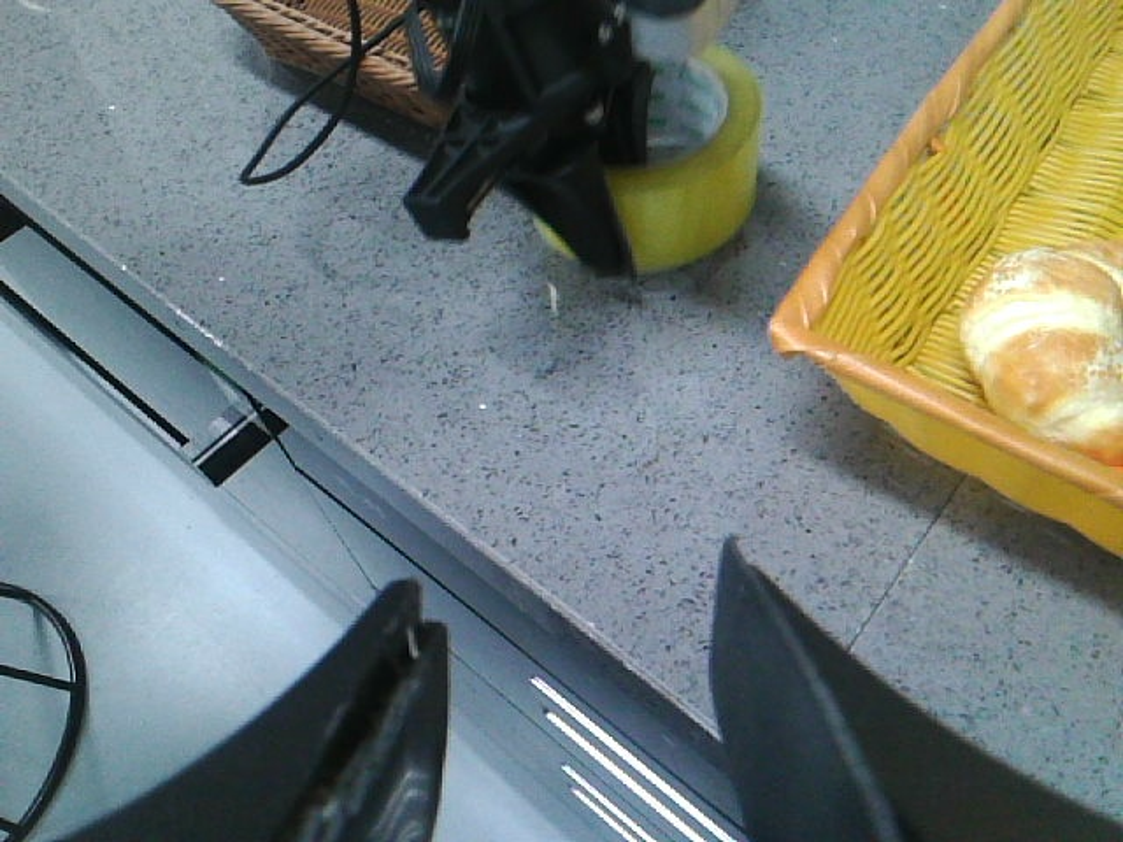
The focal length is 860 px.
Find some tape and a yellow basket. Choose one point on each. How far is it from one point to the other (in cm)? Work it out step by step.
Tape: pixel (685, 202), depth ≈ 36.8 cm
Yellow basket: pixel (1004, 165), depth ≈ 40.5 cm
Gap across the image ≈ 15.5 cm
Depth gap = 40.5 - 36.8 = 3.7 cm
Total distance = √(gap across the image² + depth gap²) = √(15.5² + 3.7²) = 15.9 cm
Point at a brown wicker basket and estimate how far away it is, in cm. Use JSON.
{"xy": [306, 34], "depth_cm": 44.7}
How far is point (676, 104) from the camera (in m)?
0.381
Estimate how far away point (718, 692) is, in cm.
11.1
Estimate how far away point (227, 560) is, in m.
1.306
